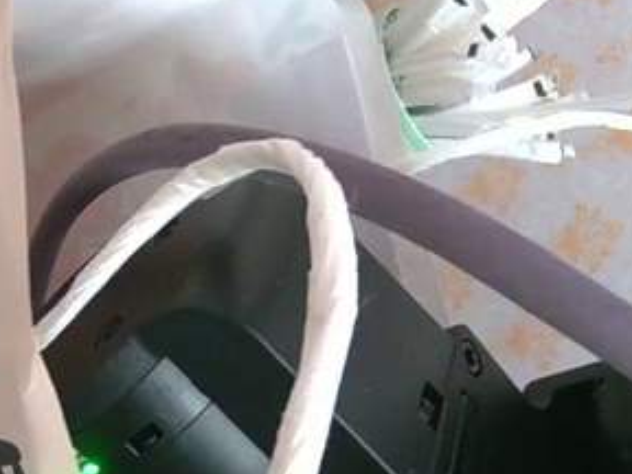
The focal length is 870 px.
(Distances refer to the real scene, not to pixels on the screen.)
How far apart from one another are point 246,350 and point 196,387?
14 mm

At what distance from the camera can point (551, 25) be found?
2.637 feet

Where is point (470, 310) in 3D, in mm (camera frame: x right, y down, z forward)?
(138, 69, 816)

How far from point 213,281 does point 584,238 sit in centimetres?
68.0

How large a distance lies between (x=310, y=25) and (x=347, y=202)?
13.2cm

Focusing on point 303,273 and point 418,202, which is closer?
point 418,202

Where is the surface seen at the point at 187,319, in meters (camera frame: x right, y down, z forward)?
(-0.019, 0.012, 0.127)

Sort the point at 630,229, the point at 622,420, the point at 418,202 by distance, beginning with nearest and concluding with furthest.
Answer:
the point at 418,202 < the point at 622,420 < the point at 630,229

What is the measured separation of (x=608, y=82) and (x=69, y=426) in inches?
28.05

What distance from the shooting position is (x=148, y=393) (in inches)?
5.31

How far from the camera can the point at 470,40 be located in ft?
1.65

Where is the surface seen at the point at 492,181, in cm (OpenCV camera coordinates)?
(15.5, -4.8, 81.9)

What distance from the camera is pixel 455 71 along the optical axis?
0.51 m

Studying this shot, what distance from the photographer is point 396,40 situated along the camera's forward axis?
539 mm

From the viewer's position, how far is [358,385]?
139 mm

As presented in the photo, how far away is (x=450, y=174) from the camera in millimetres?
841

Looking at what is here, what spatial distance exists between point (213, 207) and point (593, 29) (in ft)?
2.30

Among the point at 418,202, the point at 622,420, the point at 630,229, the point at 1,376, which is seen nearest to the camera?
the point at 418,202

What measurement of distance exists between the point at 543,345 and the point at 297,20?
59.5 centimetres

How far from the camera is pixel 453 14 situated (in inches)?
19.87

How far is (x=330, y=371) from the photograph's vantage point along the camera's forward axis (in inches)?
3.08

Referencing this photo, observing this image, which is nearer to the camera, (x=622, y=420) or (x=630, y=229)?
(x=622, y=420)
